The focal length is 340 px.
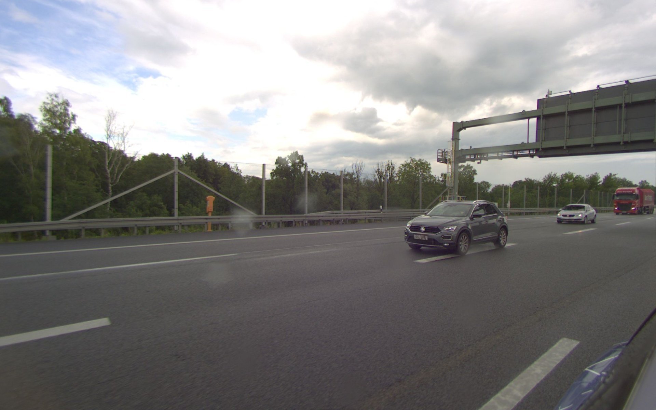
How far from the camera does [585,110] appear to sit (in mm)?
30084

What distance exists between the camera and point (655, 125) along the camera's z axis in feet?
87.5

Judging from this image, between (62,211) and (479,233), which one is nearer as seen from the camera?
(479,233)

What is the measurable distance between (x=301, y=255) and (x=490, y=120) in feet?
110

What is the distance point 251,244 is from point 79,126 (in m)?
46.8

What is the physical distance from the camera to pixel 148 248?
10.3 m

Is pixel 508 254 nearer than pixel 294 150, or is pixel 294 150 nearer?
pixel 508 254

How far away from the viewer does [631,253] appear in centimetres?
974

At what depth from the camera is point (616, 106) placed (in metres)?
28.5

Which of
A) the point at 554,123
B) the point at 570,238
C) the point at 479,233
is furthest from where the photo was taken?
the point at 554,123

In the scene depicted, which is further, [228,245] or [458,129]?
[458,129]

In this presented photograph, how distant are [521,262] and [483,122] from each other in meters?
32.0

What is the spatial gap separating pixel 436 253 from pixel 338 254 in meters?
2.82

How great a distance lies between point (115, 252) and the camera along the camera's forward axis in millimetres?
9651

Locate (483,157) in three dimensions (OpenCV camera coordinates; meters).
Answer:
(17.53, -4.60, 37.06)

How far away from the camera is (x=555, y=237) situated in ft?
45.8

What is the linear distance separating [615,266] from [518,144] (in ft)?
96.0

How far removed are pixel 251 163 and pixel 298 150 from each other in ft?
129

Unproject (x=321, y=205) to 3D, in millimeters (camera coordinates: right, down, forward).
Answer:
(-494, 963, 70678)

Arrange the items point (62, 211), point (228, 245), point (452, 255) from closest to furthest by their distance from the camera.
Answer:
point (452, 255)
point (228, 245)
point (62, 211)

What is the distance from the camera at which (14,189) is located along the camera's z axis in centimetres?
3906

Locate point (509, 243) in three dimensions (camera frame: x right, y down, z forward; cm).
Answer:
(657, 144, 1199)

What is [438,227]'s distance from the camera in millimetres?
9829
